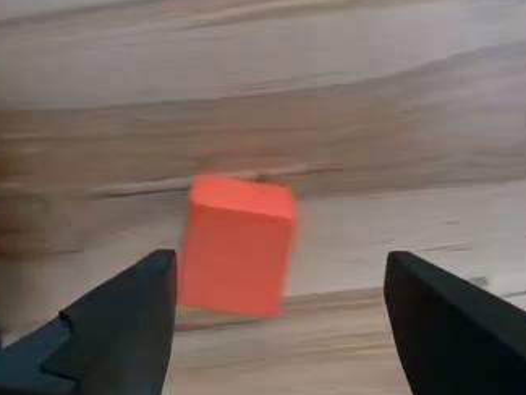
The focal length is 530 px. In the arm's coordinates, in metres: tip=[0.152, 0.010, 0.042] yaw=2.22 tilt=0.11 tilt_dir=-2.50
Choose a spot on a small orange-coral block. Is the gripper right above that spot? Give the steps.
Small orange-coral block: at (238, 245)
Spot straight below the gripper: (281, 230)
Offset right in the image ~ -0.011 m
Offset up in the image ~ -0.004 m
Image right, in the arm's axes = (cos(yaw), sin(yaw)) = (cos(2.22), sin(2.22)) = (-0.605, 0.797)
Image up, in the arm's axes = (-sin(yaw), cos(yaw)) = (-0.797, -0.605)
Move = offset right * image right + offset up * image up = -0.011 * (-0.605, 0.797) + (-0.004) * (-0.797, -0.605) = (0.010, -0.006) m
Goal = tip + move = (0.152, 0.010) + (0.010, -0.006) = (0.162, 0.004) m
Distance to move = sqrt(0.010**2 + (-0.006)**2) = 0.012 m
Lined up (within 0.02 m)? 0.012 < 0.02, so yes
